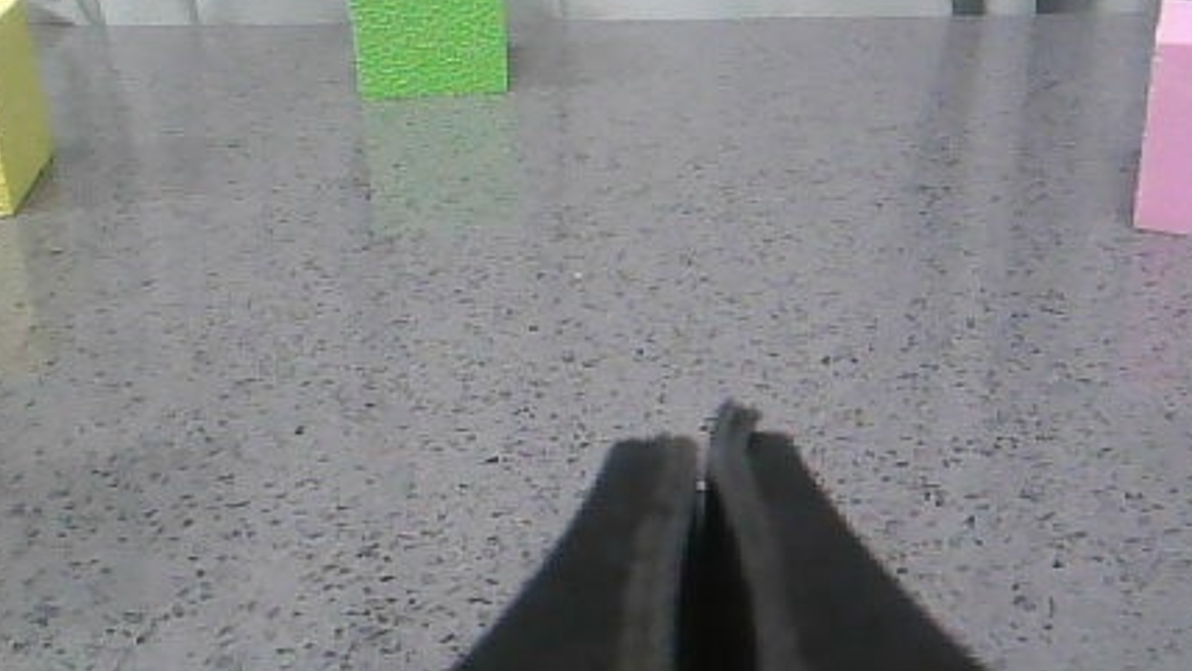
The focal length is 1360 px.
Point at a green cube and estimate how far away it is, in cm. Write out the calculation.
Location: (427, 4)
Opposite edges: (352, 14), (502, 7)
Size in the image = √((502 - 352)² + (14 - 7)²) = 150 px
Real size ≈ 6.0 cm
Depth = focal length · real size / size in the image = 1360 · 6.0 / 150 = 54.4 cm
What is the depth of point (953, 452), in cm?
30.2
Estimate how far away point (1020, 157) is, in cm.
48.6
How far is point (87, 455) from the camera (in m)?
0.310
